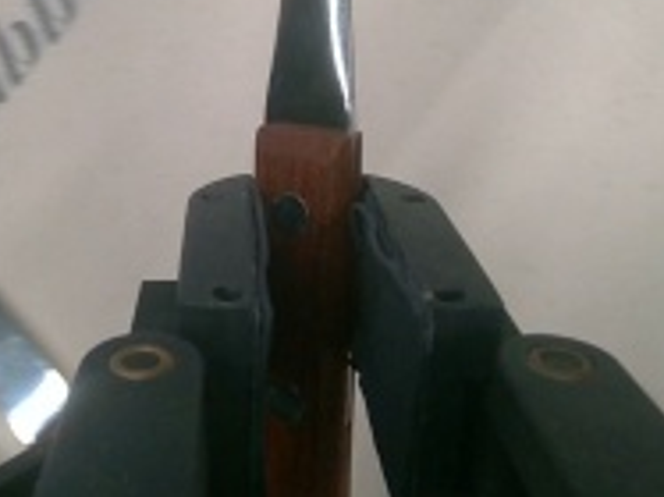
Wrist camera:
**How far is point (516, 385) from me, looking through this camera in mm? Roughly is fine.**
72

**Point (516, 385) to point (260, 406), how far in mm? Roughly is fine.**
24

**When you look at this photo, can you tell me which of the two, point (640, 367) or point (260, 406), is positioned farther away from the camera that took it?**
point (640, 367)

**please estimate depth for point (655, 413)
I need it in mm. Roughly is fine.**
69

**the depth at point (474, 55) in mm? Roughly is fine.**
173

